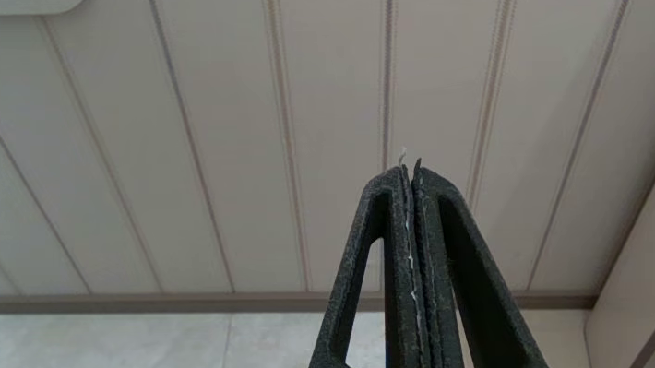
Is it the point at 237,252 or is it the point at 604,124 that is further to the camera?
the point at 237,252

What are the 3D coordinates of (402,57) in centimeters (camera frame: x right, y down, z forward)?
(8.7, -14.2, 69.4)

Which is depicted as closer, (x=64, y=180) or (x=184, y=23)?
(x=184, y=23)

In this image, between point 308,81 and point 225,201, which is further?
point 225,201

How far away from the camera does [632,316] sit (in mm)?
832

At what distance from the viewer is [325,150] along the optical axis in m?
0.799

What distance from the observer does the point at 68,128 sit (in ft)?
2.583

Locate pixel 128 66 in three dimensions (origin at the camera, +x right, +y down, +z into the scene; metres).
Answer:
(-0.224, -0.133, 0.719)

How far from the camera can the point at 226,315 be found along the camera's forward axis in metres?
1.049

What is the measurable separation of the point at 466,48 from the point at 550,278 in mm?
479

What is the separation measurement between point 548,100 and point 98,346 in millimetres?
795

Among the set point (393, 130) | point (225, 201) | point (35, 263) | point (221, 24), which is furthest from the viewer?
point (35, 263)

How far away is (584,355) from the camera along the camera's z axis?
0.974 meters

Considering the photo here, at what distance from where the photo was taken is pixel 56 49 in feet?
2.307

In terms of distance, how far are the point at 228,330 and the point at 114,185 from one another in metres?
0.322

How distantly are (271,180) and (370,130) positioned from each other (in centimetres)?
16.0

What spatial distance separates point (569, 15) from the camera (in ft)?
2.118

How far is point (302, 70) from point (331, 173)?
0.557 feet

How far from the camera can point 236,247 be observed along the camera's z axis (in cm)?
95.4

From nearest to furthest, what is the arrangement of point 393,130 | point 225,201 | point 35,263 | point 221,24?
point 221,24
point 393,130
point 225,201
point 35,263

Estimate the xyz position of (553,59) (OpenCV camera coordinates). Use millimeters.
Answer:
(257, -140, 684)

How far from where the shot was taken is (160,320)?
1.048m

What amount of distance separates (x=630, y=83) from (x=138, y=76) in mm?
571
